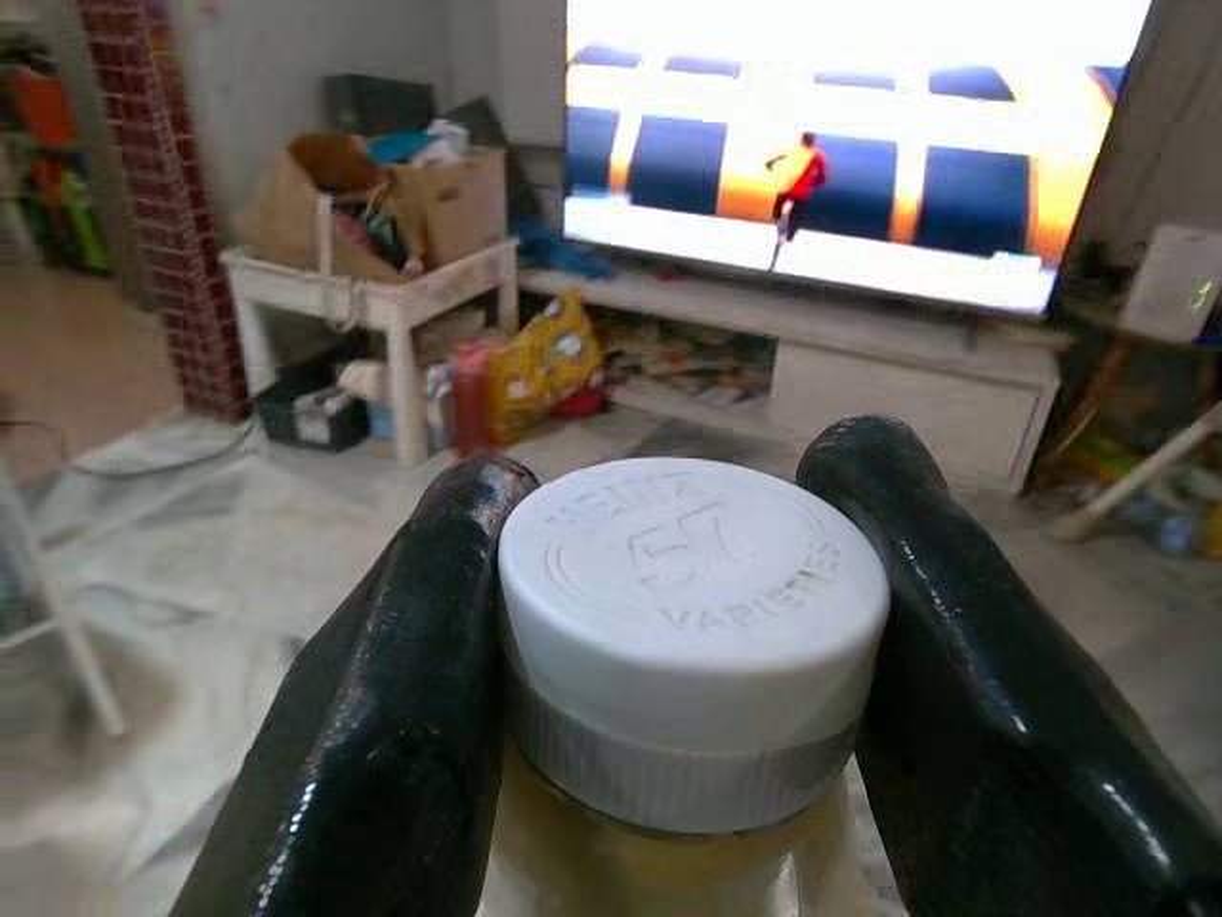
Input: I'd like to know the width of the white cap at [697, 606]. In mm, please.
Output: Approximately 31 mm.
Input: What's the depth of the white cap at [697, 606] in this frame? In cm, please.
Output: Approximately 6 cm.
